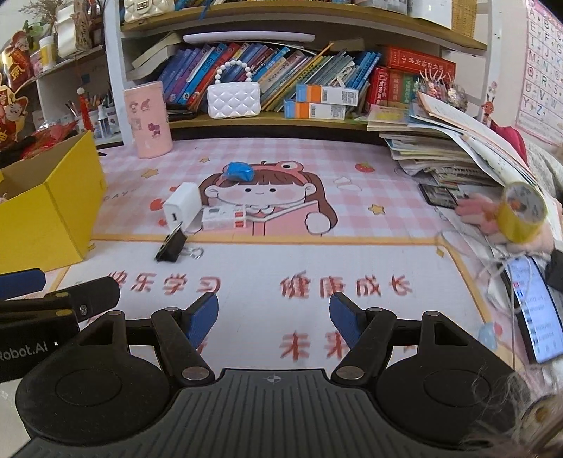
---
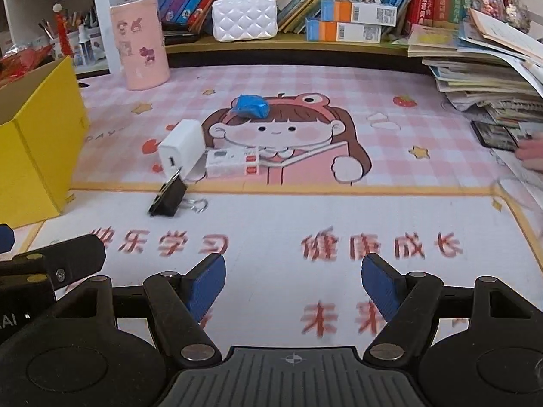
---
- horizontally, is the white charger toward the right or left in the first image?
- left
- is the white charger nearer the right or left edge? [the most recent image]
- left
